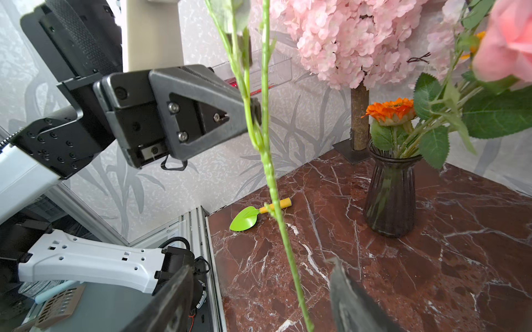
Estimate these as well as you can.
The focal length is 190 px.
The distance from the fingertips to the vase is 39.3 centimeters.
